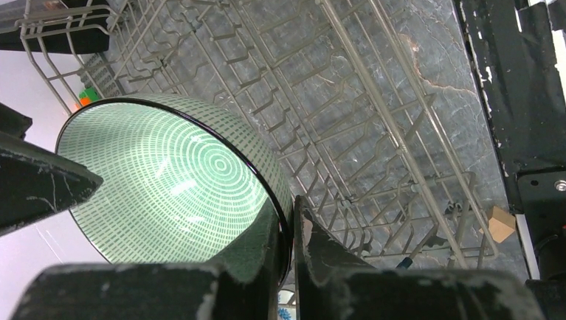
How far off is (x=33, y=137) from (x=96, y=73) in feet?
0.584

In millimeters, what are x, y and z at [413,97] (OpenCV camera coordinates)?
(146, -70, 351)

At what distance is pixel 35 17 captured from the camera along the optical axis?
0.492 metres

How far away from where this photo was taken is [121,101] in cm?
12.1

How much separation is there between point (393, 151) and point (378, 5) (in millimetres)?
170

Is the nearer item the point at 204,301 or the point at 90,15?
the point at 204,301

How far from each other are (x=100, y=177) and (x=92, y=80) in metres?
0.679

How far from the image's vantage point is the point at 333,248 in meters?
0.082

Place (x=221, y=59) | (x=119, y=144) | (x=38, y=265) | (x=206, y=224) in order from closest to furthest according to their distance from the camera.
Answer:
(x=119, y=144) < (x=206, y=224) < (x=221, y=59) < (x=38, y=265)

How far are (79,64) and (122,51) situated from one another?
0.218 m

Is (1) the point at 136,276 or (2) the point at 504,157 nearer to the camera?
(1) the point at 136,276

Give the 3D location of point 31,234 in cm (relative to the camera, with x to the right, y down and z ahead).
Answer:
(-48.3, 14.2, 62.1)

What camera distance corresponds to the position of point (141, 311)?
32mm

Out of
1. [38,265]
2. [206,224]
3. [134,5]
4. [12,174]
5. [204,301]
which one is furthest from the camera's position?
[38,265]

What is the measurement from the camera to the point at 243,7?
414 millimetres

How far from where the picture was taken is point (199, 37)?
0.487 metres

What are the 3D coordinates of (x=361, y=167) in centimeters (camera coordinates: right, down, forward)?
(10.7, 0.9, 43.3)

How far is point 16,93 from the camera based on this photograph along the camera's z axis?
2.099 feet

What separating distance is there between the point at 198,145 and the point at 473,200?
0.328 meters

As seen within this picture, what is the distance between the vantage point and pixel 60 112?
68.9cm

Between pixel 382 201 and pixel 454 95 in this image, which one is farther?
pixel 382 201

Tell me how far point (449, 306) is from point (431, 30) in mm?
340

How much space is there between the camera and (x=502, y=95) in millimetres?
301
